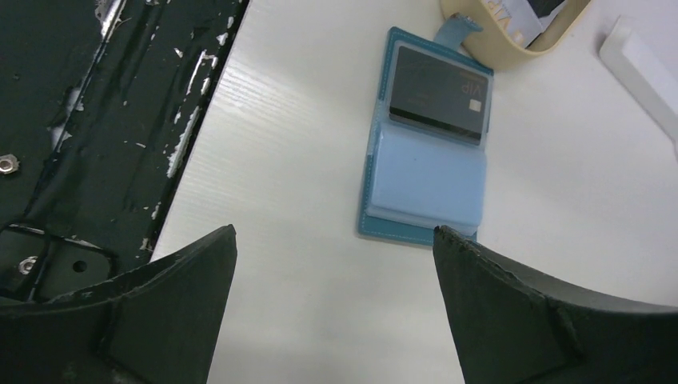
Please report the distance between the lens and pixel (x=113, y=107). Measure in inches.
7.9 in
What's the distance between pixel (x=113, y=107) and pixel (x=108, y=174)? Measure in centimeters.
3.9 cm
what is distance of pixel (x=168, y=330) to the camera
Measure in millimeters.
89 mm
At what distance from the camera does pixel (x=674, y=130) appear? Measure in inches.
14.4 in
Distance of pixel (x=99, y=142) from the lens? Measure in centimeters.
19.7 cm
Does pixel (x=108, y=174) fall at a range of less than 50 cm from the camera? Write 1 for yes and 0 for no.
1
